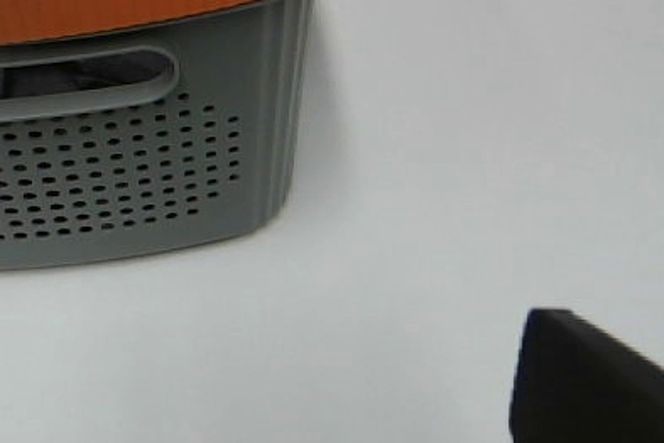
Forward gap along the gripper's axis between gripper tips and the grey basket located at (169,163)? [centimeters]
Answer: 24.0cm.
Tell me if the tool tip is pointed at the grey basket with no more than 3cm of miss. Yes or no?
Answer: No.
